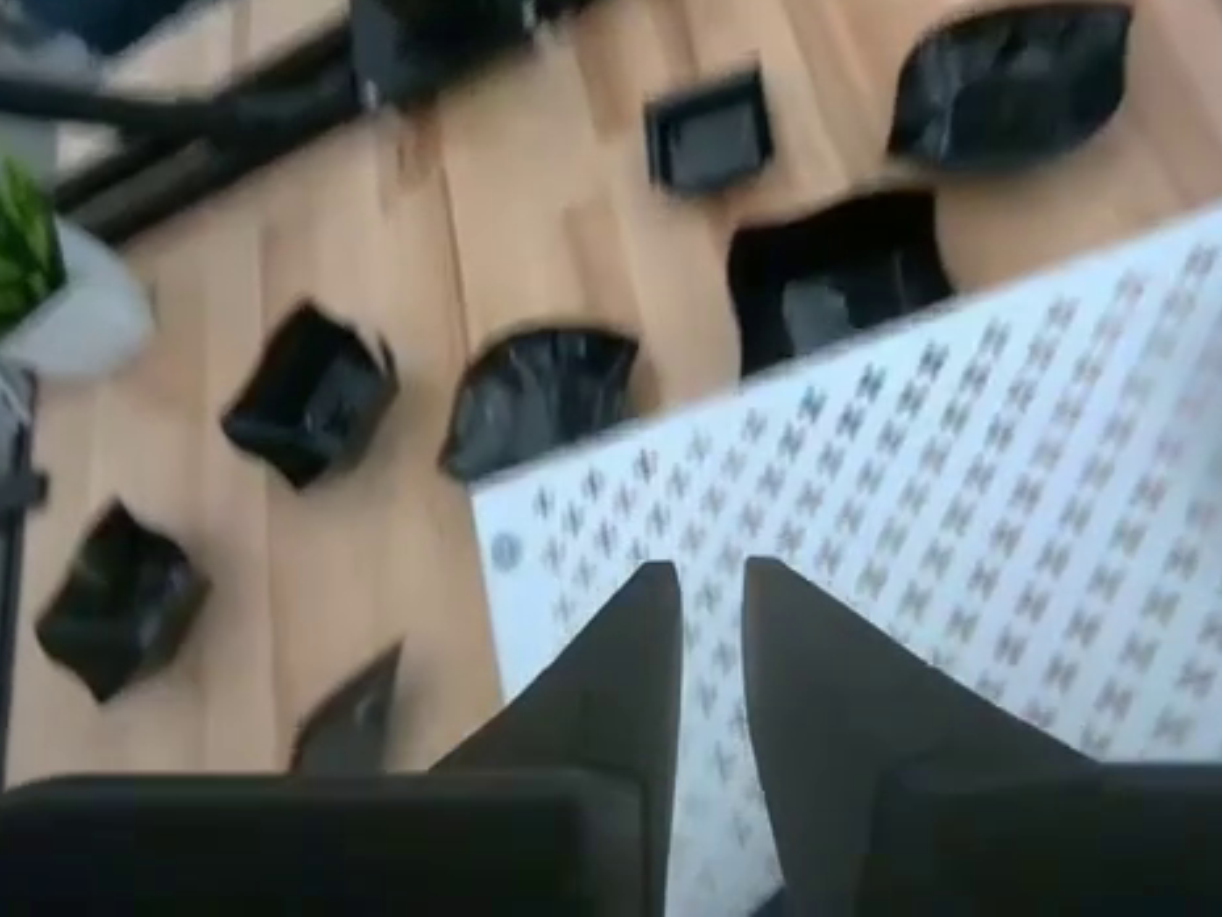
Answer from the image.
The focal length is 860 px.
How wide is the small square black plate at x=705, y=124 from the gripper's point of view? Answer in cm. Tell me briefly.
For the small square black plate at x=705, y=124, the width is 5.9 centimeters.

Work out how far the small square black plate at x=705, y=124 is from the camera's viewpoint. Answer in cm. Tell me briefly.
The small square black plate at x=705, y=124 appears at a camera distance of 42.1 centimeters.

